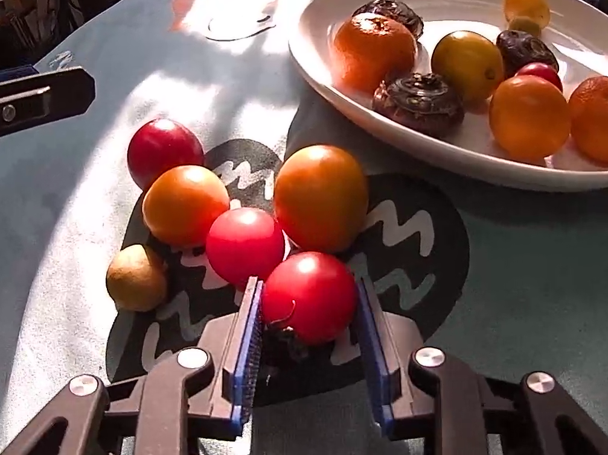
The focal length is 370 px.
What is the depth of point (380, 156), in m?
0.175
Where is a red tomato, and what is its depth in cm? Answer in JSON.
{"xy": [308, 296], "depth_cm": 10.6}
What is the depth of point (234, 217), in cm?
13.5
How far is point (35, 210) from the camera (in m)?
0.191
